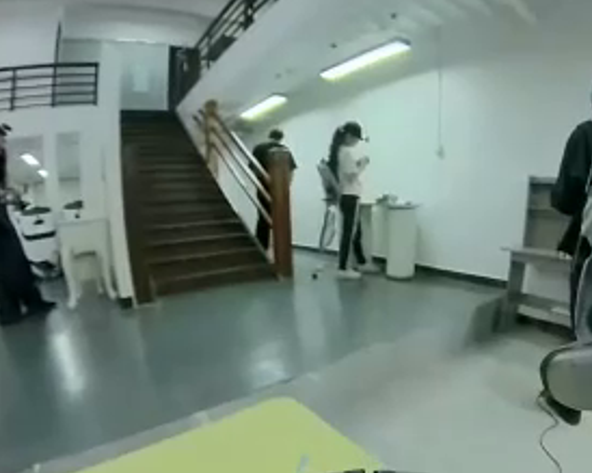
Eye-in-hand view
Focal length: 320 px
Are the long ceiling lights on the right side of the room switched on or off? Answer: Switched on
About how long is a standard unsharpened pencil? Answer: About 19 cm (7.5 inches)
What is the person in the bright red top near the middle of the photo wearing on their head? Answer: The person wearing a cap near the middle has a pale top, not a bright red one.
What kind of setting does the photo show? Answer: It shows an indoor room with white walls and a smooth, shiny floor.
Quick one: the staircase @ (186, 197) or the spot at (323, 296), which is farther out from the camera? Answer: the staircase @ (186, 197)
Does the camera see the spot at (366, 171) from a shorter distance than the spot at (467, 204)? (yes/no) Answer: no
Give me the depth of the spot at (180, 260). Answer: 318 centimeters
